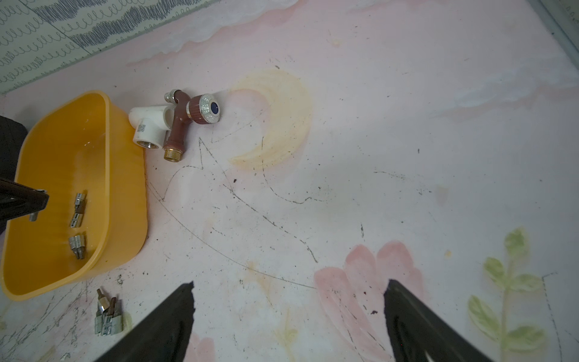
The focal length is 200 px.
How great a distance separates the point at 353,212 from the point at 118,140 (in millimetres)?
316

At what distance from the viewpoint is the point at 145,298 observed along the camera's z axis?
0.259 meters

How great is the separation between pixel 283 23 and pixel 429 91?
239 millimetres

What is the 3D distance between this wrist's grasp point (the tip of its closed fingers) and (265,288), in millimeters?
149

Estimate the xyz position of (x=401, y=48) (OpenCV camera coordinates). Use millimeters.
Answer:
(151, -156, 264)

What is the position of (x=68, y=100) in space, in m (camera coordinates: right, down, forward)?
(-0.455, -0.148, 0.421)

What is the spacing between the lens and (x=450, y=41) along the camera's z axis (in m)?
0.250

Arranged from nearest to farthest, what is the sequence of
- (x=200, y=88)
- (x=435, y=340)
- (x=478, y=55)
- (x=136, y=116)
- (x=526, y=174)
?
(x=435, y=340), (x=526, y=174), (x=478, y=55), (x=136, y=116), (x=200, y=88)

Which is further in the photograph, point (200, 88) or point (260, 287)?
point (200, 88)

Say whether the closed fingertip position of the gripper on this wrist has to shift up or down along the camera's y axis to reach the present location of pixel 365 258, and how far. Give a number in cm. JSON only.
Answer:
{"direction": "down", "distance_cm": 2.9}

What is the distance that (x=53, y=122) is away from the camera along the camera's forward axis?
12.36 inches

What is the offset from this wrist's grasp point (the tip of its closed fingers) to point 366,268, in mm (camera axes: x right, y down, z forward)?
(82, 37, 113)

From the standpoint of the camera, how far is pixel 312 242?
228 mm

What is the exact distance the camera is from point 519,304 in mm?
173

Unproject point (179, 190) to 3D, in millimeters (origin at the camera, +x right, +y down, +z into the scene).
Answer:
(-154, 19, 292)

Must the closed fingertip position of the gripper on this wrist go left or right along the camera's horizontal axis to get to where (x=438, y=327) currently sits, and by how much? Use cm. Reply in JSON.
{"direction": "right", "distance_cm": 4.9}

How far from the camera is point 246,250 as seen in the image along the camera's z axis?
0.244m

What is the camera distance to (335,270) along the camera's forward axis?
0.214 m

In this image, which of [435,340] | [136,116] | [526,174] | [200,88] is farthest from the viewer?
[200,88]

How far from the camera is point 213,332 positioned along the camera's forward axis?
0.748 ft

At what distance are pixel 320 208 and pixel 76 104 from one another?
38.9 centimetres

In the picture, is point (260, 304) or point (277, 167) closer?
point (260, 304)

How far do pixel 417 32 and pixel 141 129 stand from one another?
39.7 centimetres

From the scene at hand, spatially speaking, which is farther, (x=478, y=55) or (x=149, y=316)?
(x=478, y=55)

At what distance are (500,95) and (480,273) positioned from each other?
0.585ft

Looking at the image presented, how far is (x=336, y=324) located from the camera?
201 mm

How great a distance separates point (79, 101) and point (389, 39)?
45.6cm
